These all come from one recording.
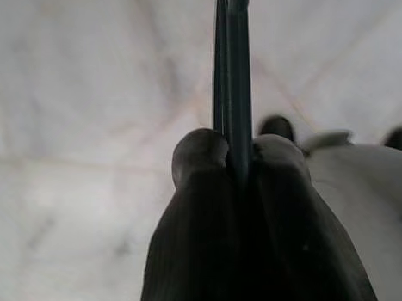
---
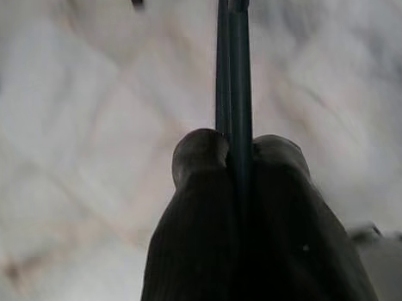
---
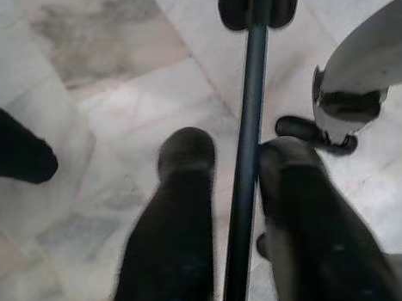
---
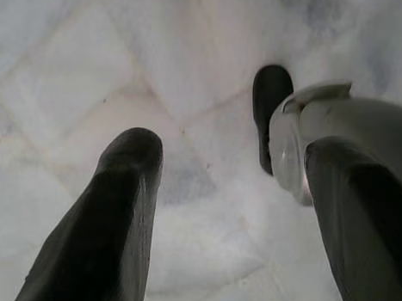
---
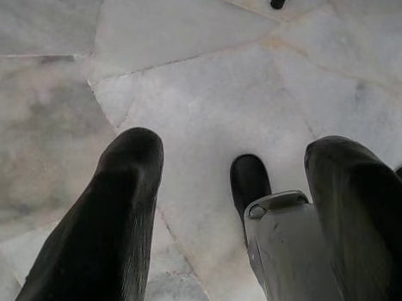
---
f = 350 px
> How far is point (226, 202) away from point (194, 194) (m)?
0.061 m
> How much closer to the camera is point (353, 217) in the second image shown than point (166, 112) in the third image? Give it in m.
0.206 m
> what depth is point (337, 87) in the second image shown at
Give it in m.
0.653 m
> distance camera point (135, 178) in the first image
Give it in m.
0.666 m
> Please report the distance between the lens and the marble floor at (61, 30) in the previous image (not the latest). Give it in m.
0.592 m
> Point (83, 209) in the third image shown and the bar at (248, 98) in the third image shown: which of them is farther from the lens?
point (83, 209) in the third image shown
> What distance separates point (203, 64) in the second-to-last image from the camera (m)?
0.589 m
